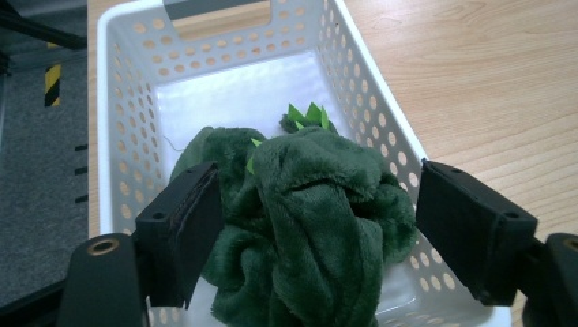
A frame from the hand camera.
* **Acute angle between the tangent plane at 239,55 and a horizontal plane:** 84 deg
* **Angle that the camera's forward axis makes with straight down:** 24 deg
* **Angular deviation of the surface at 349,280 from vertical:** 64 deg
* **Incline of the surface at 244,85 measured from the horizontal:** 2 deg
